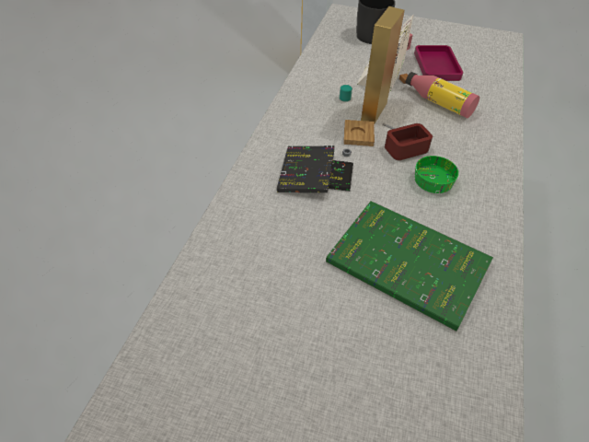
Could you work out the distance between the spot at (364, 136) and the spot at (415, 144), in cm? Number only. 10.9
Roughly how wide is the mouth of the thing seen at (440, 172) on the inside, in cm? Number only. 7.8
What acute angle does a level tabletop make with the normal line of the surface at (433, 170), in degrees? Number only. 90
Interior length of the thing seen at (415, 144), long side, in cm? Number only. 6.8
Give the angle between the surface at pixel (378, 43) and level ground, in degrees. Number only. 90
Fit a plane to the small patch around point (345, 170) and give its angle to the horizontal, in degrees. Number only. 0
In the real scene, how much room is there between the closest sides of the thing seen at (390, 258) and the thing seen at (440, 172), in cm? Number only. 9.4
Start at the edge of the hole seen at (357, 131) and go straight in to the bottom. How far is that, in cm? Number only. 0.6
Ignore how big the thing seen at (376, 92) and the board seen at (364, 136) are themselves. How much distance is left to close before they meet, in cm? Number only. 0.7
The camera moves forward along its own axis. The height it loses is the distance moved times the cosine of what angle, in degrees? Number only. 42
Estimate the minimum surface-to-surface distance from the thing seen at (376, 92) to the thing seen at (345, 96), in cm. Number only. 4.8
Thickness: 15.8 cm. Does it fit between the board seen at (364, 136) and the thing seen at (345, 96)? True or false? false
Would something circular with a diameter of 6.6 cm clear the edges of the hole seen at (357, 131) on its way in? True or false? false
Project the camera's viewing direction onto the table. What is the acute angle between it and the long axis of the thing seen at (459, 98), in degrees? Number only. 48
